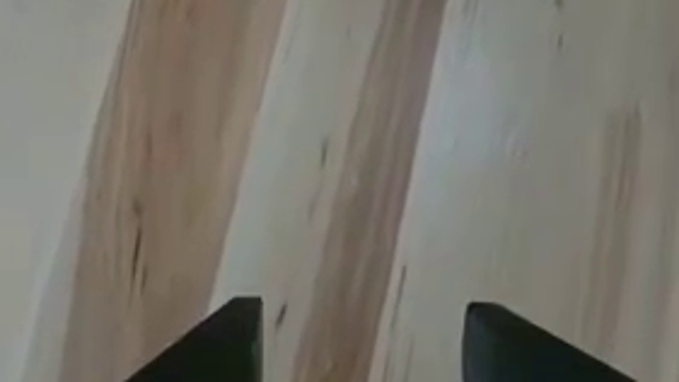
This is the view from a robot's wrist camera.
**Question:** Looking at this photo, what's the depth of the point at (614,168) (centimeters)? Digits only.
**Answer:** 21.1

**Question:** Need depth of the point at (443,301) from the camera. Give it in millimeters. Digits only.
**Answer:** 205

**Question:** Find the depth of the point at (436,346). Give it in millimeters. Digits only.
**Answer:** 202

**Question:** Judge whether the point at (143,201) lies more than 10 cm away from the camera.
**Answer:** yes

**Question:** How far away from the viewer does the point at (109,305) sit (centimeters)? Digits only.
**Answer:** 20.7

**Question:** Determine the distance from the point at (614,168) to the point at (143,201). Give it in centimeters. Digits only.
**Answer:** 12.8

